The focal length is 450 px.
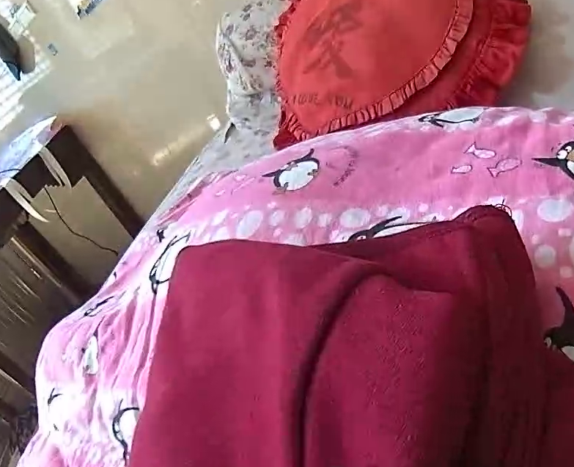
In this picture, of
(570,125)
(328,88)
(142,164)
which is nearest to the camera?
(570,125)

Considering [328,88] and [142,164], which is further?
[142,164]

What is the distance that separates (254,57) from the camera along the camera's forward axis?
2.777 ft

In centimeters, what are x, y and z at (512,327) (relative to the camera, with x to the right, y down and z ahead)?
(6.6, 2.6, 12.0)

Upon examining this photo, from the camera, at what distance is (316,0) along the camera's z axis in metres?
0.665

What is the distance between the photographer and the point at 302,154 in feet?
1.155

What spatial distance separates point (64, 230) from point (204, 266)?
85.46 inches

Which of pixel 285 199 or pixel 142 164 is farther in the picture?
pixel 142 164

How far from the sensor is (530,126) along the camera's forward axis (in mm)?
259

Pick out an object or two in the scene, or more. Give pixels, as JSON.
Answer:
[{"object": "dark desk", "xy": [9, 230]}]

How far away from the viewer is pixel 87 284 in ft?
7.865

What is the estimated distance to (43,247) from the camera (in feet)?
7.371

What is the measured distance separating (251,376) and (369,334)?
0.161ft

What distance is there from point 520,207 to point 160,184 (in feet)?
5.406

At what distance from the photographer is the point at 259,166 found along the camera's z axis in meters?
0.380

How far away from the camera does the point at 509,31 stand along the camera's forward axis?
45.9 centimetres

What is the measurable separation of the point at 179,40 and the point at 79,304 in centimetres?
166.1

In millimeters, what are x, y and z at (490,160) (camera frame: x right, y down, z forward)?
(117, -49, 251)
